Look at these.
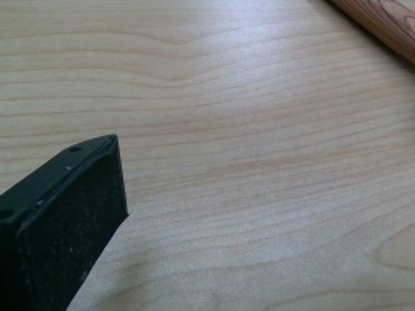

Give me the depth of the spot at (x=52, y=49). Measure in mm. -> The spot at (x=52, y=49) appears at a camera distance of 166 millimeters.
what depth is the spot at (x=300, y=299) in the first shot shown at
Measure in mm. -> The distance from the camera to the spot at (x=300, y=299) in the first shot shown is 104 millimeters.
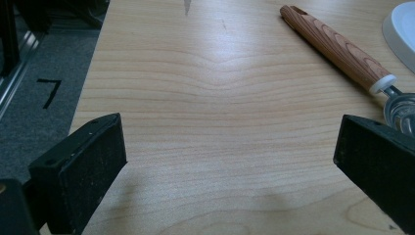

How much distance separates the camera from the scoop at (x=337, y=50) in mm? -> Looking through the camera, the scoop at (x=337, y=50) is about 173 millimeters away.
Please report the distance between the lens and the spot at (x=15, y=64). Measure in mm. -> The camera's distance to the spot at (x=15, y=64) comes out to 1074 millimeters.
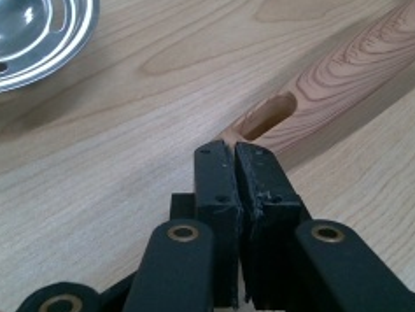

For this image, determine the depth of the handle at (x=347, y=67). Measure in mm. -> In camera coordinates, the handle at (x=347, y=67) has a depth of 128 millimeters.
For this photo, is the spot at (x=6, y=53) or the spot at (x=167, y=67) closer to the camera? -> Out of the spot at (x=6, y=53) and the spot at (x=167, y=67), closest to the camera is the spot at (x=6, y=53).
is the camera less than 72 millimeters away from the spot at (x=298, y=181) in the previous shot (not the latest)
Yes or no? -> no
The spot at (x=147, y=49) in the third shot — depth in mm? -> Looking through the camera, the spot at (x=147, y=49) in the third shot is about 134 millimeters away.
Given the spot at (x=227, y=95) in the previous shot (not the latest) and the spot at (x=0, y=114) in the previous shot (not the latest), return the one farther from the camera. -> When the spot at (x=227, y=95) in the previous shot (not the latest) and the spot at (x=0, y=114) in the previous shot (not the latest) are compared by camera distance, the farther is the spot at (x=0, y=114) in the previous shot (not the latest).
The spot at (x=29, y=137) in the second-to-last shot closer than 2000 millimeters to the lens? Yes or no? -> yes
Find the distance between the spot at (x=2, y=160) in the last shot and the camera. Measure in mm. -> The depth of the spot at (x=2, y=160) in the last shot is 100 millimeters.
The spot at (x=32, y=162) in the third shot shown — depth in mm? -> Seen from the camera, the spot at (x=32, y=162) in the third shot shown lies at a depth of 102 millimeters.
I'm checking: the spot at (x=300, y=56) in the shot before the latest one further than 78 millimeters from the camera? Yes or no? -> yes
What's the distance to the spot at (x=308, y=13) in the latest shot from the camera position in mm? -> The depth of the spot at (x=308, y=13) in the latest shot is 170 millimeters.
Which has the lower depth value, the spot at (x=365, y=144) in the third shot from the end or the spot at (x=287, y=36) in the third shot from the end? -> Between the spot at (x=365, y=144) in the third shot from the end and the spot at (x=287, y=36) in the third shot from the end, the one that comes first in depth is the spot at (x=365, y=144) in the third shot from the end.
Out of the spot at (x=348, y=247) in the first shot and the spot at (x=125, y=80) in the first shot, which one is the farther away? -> Comparing the spot at (x=125, y=80) in the first shot and the spot at (x=348, y=247) in the first shot, the more distant object is the spot at (x=125, y=80) in the first shot.
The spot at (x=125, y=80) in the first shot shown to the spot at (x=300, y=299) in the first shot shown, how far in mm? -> The actual distance between the spot at (x=125, y=80) in the first shot shown and the spot at (x=300, y=299) in the first shot shown is close to 111 millimeters.
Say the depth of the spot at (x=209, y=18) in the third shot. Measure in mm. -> In camera coordinates, the spot at (x=209, y=18) in the third shot has a depth of 150 millimeters.
